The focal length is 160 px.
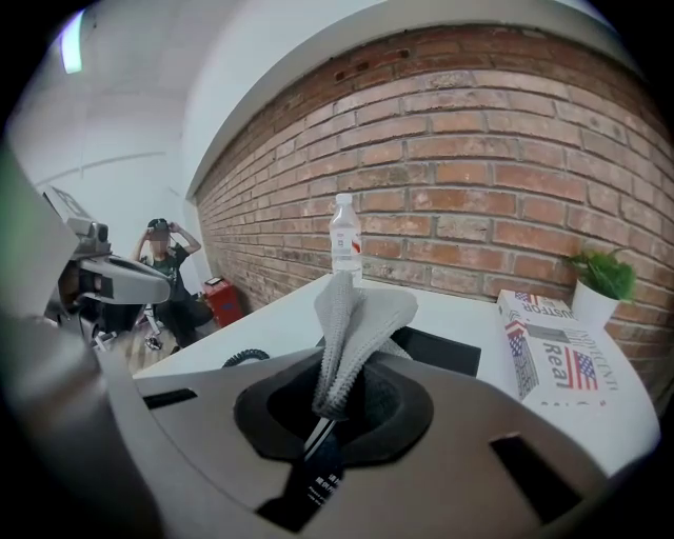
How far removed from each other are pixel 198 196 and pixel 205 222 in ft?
1.374

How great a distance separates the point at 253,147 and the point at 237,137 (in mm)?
241

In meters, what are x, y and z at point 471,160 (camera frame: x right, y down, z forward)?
(0.268, -0.219, 0.228)

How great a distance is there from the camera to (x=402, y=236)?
1.199 ft

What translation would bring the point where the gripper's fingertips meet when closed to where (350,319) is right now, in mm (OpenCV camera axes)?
(15, -20, -5)

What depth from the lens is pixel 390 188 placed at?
34.7 cm

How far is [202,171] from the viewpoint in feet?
3.084

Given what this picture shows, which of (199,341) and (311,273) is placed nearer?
(199,341)

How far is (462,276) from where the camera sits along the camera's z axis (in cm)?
30.7

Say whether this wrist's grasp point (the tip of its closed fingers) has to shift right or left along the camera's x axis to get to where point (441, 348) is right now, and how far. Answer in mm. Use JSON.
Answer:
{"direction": "right", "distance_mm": 79}

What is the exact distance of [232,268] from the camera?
3.917 feet

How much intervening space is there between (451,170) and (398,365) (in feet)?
1.236

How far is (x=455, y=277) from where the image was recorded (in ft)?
1.044

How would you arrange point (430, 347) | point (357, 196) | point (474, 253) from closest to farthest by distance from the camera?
point (430, 347) → point (474, 253) → point (357, 196)

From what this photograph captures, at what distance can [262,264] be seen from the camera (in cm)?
81.9

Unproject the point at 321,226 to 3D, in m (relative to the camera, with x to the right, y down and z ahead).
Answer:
(-0.054, -0.136, 0.503)

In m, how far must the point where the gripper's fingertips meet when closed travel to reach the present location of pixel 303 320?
0.207

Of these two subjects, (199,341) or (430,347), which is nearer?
(430,347)

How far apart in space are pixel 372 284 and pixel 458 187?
308 millimetres

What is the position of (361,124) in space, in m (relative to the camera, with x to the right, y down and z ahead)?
(0.060, -0.374, 0.327)

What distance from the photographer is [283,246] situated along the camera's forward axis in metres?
0.655

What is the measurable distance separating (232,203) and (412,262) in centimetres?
108.2

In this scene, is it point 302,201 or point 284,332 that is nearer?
point 284,332

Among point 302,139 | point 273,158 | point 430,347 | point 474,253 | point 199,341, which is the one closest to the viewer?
point 430,347

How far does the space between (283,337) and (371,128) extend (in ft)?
1.657

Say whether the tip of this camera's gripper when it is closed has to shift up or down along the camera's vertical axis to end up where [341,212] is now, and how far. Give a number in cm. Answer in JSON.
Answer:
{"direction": "up", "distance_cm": 16.5}

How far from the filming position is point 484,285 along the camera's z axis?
28.1 cm
